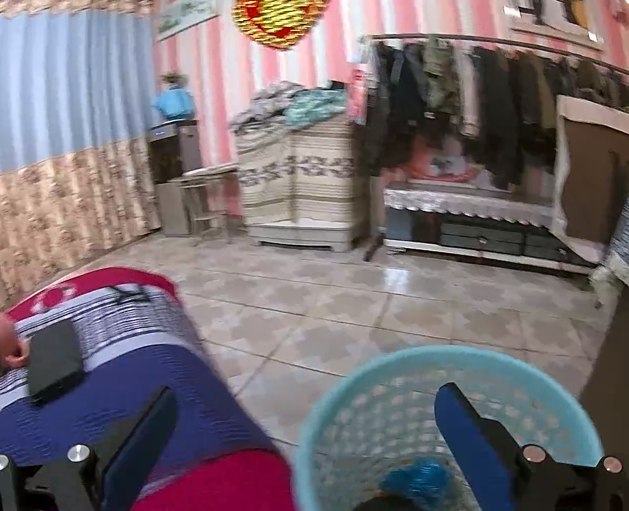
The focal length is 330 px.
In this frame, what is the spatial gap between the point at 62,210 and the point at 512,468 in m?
2.811

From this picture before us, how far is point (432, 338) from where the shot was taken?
1.116 meters

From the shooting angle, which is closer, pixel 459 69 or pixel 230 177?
pixel 459 69

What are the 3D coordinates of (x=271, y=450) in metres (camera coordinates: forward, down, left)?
(0.224, 0.154, 0.034)

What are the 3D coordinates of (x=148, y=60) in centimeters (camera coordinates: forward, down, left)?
(240.4, -192.9, 154.7)

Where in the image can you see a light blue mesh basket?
(441, 366)

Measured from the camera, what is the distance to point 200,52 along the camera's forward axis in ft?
7.667

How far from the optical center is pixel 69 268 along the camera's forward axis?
81.82 inches

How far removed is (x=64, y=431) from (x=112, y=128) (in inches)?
111.57

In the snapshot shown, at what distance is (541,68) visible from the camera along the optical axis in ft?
3.828

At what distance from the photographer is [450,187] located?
5.979 feet

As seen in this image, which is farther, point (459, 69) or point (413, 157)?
point (413, 157)

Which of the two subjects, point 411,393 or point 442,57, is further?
point 442,57

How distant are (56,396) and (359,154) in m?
1.877

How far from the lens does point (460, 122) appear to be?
1.483 meters

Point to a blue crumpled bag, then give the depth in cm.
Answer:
[416,478], 29.8 cm

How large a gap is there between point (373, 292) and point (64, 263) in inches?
91.83

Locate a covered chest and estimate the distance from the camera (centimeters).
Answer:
(297,178), 191.7 centimeters

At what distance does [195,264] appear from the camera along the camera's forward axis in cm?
200.5

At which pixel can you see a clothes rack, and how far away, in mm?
[488,104], 1334 mm

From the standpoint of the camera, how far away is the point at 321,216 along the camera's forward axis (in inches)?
76.82
